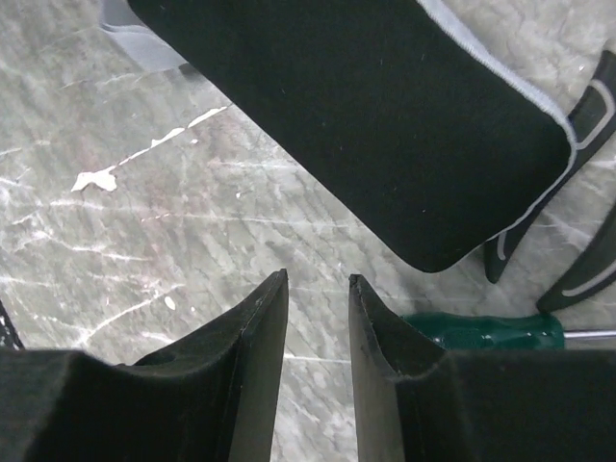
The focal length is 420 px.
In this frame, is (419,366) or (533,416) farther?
(419,366)

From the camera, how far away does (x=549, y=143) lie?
4.86 inches

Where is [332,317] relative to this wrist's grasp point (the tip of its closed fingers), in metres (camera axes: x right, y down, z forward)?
(0.010, 0.027, 0.070)

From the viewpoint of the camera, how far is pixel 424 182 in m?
0.143

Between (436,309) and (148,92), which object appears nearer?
(436,309)

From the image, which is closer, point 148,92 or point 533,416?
point 533,416

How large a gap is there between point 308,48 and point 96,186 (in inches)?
6.43

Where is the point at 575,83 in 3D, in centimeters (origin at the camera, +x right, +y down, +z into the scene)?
(10.7, -5.9, 16.0)

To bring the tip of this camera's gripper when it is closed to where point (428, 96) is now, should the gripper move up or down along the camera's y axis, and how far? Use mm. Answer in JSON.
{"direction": "up", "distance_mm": 63}

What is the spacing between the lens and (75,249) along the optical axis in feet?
0.876

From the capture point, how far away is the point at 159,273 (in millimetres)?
250

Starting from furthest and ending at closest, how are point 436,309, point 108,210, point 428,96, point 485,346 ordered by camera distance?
point 108,210
point 436,309
point 485,346
point 428,96

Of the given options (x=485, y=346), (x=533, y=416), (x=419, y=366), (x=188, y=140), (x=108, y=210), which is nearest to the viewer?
(x=533, y=416)

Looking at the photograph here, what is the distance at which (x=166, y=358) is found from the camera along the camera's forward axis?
0.248 feet

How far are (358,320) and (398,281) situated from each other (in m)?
0.107

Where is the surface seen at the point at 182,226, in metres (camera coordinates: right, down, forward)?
(-0.069, -0.002, 0.237)

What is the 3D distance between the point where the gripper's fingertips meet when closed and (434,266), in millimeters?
43

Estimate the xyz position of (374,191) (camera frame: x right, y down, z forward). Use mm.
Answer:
(25, -15, 153)

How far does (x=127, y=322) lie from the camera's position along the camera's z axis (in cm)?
26.7

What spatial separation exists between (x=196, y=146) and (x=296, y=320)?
0.107 m

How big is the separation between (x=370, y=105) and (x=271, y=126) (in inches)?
1.71

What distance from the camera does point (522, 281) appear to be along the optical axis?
0.601 feet

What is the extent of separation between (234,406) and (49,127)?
0.798ft

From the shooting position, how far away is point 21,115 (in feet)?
0.843

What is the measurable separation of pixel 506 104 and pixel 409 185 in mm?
40

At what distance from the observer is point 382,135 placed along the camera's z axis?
14.6cm

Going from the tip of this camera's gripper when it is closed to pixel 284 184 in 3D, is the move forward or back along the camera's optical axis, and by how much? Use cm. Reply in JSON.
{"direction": "forward", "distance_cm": 6.2}
